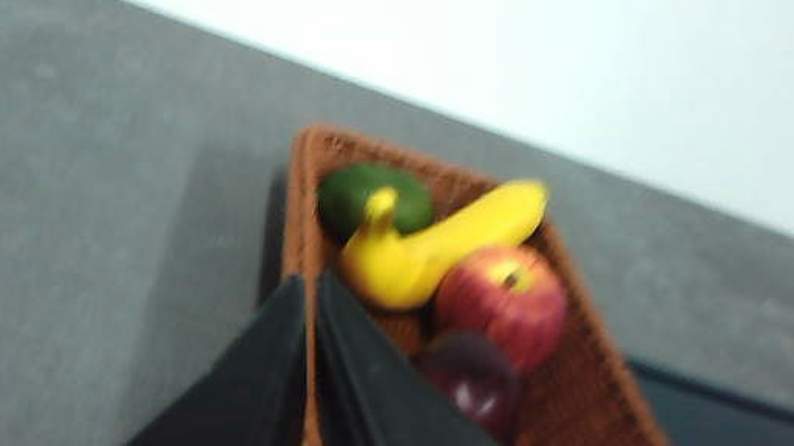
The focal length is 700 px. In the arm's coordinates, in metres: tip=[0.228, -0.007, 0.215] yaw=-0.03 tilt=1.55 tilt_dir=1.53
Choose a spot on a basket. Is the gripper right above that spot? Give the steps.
Basket: pixel (593, 420)
Spot straight below the gripper: below the image
Error right in the image ≈ 0.203 m
Error up in the image ≈ 0.177 m
Image right, in the arm's axes = (cos(yaw), sin(yaw)) = (cos(-0.03), sin(-0.03)) = (1.000, -0.030)
Image up, in the arm's axes = (-sin(yaw), cos(yaw)) = (0.030, 1.000)
Move = error right × image right + error up × image up = 0.203 × (1.000, -0.030) + 0.177 × (0.030, 1.000) = (0.208, 0.171) m
Goal = tip + move = (0.228, -0.007) + (0.208, 0.171) = (0.436, 0.164) m
Distance to move = √(0.208² + 0.171²) = 0.269 m
Lined up (within 0.02 m)? 0.269 ≥ 0.02, so no
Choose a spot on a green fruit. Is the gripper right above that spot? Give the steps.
Green fruit: pixel (411, 206)
Spot straight below the gripper: below the image
Error right in the image ≈ 0.110 m
Error up in the image ≈ 0.305 m
Image right, in the arm's axes = (cos(yaw), sin(yaw)) = (cos(-0.03), sin(-0.03)) = (1.000, -0.030)
Image up, in the arm's axes = (-sin(yaw), cos(yaw)) = (0.030, 1.000)
Move = error right × image right + error up × image up = 0.110 × (1.000, -0.030) + 0.305 × (0.030, 1.000) = (0.119, 0.302) m
Goal = tip + move = (0.228, -0.007) + (0.119, 0.302) = (0.347, 0.295) m
Distance to move = √(0.119² + 0.302²) = 0.325 m
Lined up (within 0.02 m)? 0.325 ≥ 0.02, so no
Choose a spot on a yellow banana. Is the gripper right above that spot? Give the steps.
Yellow banana: pixel (439, 246)
Spot straight below the gripper: below the image
Error right in the image ≈ 0.123 m
Error up in the image ≈ 0.268 m
Image right, in the arm's axes = (cos(yaw), sin(yaw)) = (cos(-0.03), sin(-0.03)) = (1.000, -0.030)
Image up, in the arm's axes = (-sin(yaw), cos(yaw)) = (0.030, 1.000)
Move = error right × image right + error up × image up = 0.123 × (1.000, -0.030) + 0.268 × (0.030, 1.000) = (0.131, 0.264) m
Goal = tip + move = (0.228, -0.007) + (0.131, 0.264) = (0.359, 0.257) m
Distance to move = √(0.131² + 0.264²) = 0.295 m
Lined up (within 0.02 m)? 0.295 ≥ 0.02, so no
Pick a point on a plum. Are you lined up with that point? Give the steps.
Plum: pixel (473, 380)
Spot straight below the gripper: below the image
Error right in the image ≈ 0.117 m
Error up in the image ≈ 0.148 m
Image right, in the arm's axes = (cos(yaw), sin(yaw)) = (cos(-0.03), sin(-0.03)) = (1.000, -0.030)
Image up, in the arm's axes = (-sin(yaw), cos(yaw)) = (0.030, 1.000)
Move = error right × image right + error up × image up = 0.117 × (1.000, -0.030) + 0.148 × (0.030, 1.000) = (0.121, 0.144) m
Goal = tip + move = (0.228, -0.007) + (0.121, 0.144) = (0.349, 0.137) m
Distance to move = √(0.121² + 0.144²) = 0.188 m
Lined up (within 0.02 m)? 0.188 ≥ 0.02, so no
